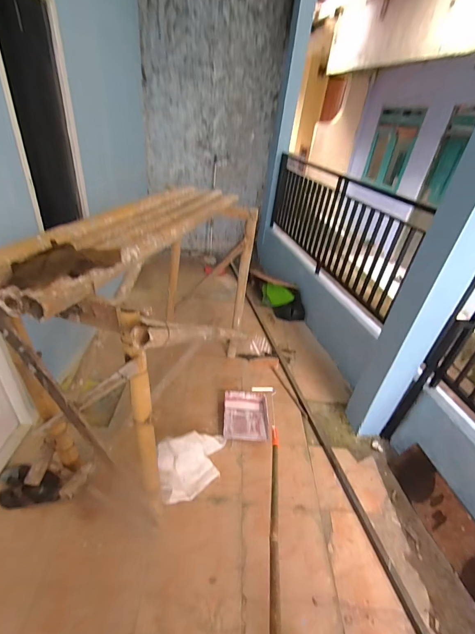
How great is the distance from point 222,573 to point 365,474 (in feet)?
3.258

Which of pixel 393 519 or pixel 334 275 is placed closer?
pixel 393 519

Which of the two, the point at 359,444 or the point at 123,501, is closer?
the point at 123,501

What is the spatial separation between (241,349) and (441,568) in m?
1.750

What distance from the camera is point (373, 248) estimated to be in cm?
238.6

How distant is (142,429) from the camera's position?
1.051 m

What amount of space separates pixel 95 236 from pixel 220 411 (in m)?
1.264

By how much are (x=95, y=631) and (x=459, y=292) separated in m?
2.097

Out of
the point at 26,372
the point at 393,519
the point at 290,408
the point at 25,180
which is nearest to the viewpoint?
the point at 26,372

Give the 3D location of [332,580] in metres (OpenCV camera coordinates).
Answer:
(0.406, 1.134, 1.216)

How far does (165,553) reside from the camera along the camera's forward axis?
1.258 m

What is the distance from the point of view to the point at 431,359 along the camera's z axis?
1723mm

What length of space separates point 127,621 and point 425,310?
1862 mm

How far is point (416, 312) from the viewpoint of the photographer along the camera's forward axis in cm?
160.8

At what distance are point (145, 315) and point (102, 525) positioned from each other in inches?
44.63

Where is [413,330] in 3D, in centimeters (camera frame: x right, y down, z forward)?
(89.6, 9.2, 164.9)

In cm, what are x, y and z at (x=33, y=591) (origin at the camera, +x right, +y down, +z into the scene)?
(-79.7, 107.8, 108.0)

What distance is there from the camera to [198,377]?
2287 millimetres

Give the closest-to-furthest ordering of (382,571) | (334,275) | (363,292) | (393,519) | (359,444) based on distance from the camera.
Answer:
(382,571), (393,519), (359,444), (363,292), (334,275)

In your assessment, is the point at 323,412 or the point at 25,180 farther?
the point at 323,412

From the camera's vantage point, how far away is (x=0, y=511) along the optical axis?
1296 millimetres

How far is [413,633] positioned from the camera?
1094mm

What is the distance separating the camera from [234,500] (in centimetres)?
150.4
